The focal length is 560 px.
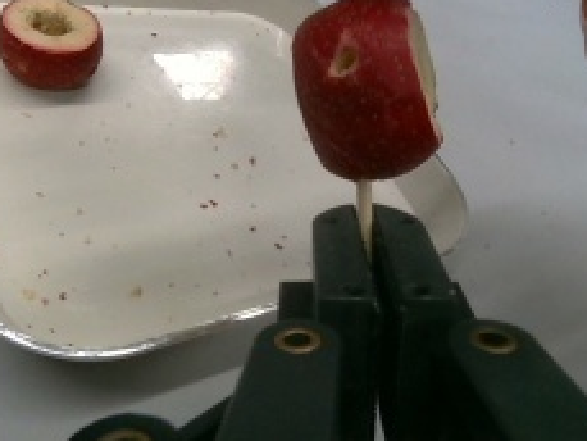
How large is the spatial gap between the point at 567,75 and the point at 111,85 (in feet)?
0.915

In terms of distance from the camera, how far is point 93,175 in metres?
0.159

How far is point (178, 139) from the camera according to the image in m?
0.179

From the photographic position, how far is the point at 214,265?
0.155 meters

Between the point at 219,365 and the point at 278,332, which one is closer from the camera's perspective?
the point at 278,332

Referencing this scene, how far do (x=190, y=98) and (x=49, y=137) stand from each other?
5.0 centimetres

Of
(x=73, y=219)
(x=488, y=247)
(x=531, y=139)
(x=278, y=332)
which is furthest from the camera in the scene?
(x=531, y=139)

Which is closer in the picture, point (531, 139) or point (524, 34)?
point (531, 139)

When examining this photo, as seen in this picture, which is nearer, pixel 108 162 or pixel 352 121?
pixel 352 121

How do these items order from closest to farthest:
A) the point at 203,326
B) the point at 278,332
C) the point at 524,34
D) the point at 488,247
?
the point at 278,332
the point at 203,326
the point at 488,247
the point at 524,34

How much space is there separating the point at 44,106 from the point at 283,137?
0.254ft

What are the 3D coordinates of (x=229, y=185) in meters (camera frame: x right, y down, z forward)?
(-0.020, -0.011, 0.175)

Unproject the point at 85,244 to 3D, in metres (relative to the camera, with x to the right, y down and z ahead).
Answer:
(-0.054, 0.006, 0.145)

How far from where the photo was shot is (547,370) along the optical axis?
0.205 ft

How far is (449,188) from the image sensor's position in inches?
7.53

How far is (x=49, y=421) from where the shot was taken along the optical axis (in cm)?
11.9

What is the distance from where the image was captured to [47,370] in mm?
125

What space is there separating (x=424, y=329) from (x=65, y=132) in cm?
13.1

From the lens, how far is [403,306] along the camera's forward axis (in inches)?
2.88

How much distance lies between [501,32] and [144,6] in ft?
0.746

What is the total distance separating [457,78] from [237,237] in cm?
17.4

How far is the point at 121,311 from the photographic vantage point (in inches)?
5.39

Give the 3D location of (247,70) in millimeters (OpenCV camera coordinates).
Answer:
(-18, -58, 216)
